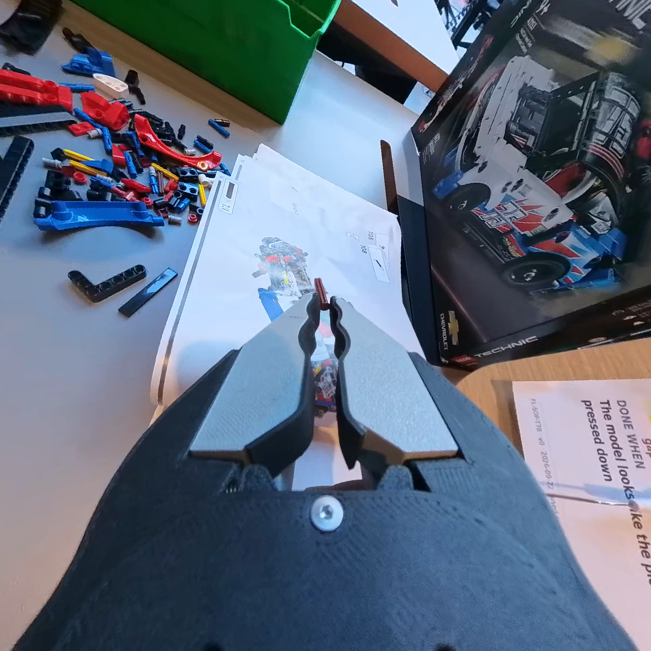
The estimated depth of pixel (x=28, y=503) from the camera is 139 millimeters.
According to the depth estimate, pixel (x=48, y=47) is 244 millimeters from the camera.
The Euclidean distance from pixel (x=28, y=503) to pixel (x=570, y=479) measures 285 millimeters.
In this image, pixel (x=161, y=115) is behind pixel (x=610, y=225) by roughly 72 millimeters.
